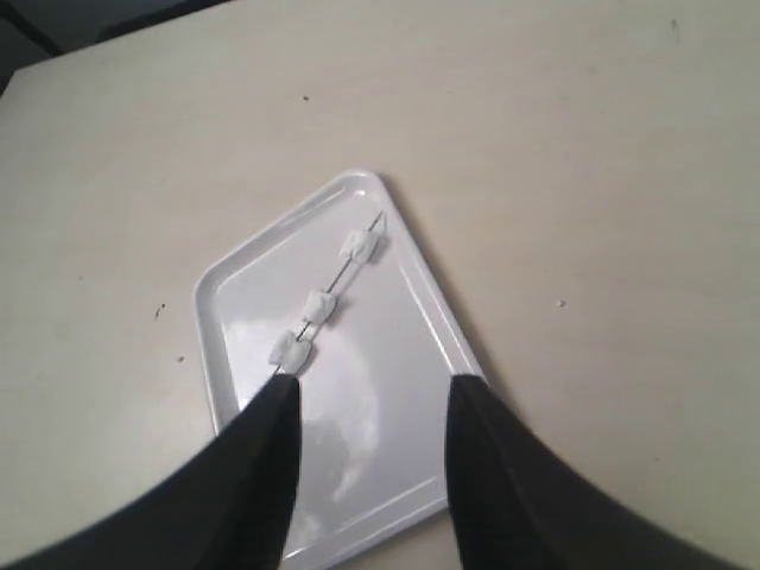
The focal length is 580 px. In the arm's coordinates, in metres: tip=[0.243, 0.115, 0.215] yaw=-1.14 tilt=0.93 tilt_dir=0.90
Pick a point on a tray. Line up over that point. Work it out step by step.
Tray: at (392, 347)
Where the gripper would land: (603, 490)
Offset right in the image ≈ -0.122 m
Offset up in the image ≈ 0.092 m
Image right, in the arm's axes = (cos(yaw), sin(yaw)) = (cos(-1.14), sin(-1.14)) = (0.418, -0.909)
Image up, in the arm's axes = (-sin(yaw), cos(yaw)) = (0.909, 0.418)
Move = offset right · image right + offset up · image up = -0.122 · (0.418, -0.909) + 0.092 · (0.909, 0.418) = (0.033, 0.149) m
New position = tip + move = (0.243, 0.115) + (0.033, 0.149) = (0.276, 0.264) m
Distance to move = √(0.033² + 0.149²) = 0.153 m
Already lined up (within 0.02 m)? 0.153 ≥ 0.02, so no
